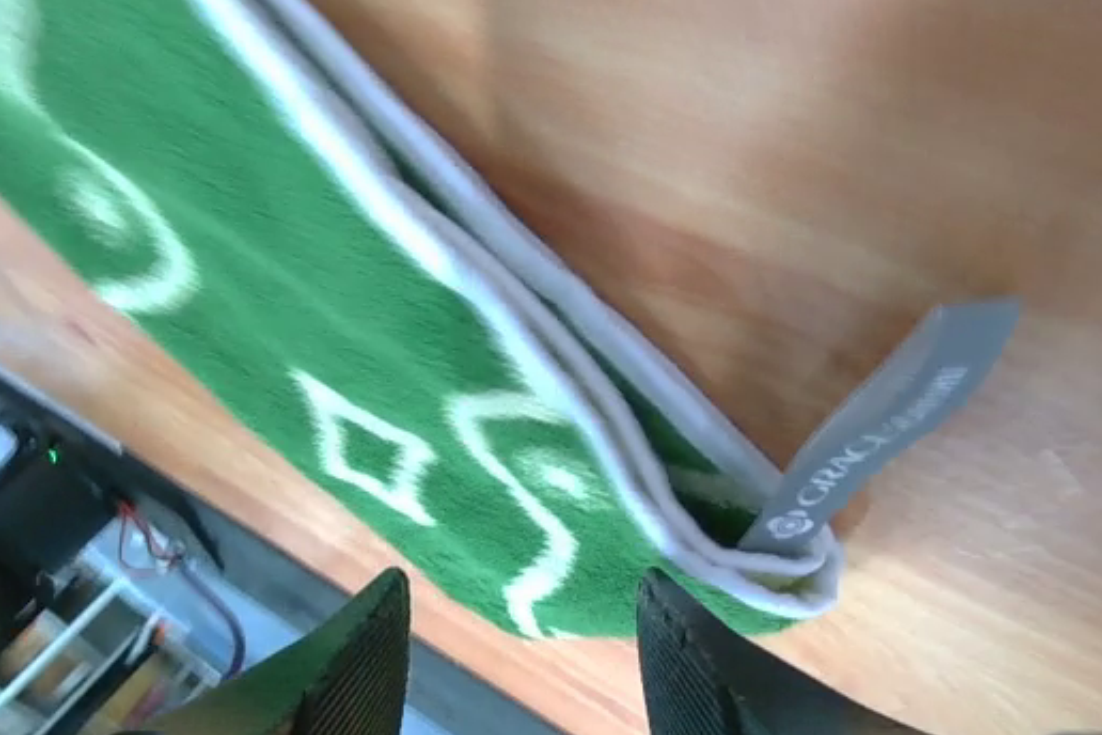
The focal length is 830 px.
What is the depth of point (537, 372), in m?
0.134
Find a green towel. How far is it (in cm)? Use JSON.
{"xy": [191, 169], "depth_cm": 14.7}
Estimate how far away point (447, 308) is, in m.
0.136
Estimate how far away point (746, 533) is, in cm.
14.3
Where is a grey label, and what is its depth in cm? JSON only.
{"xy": [927, 379], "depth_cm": 10.5}
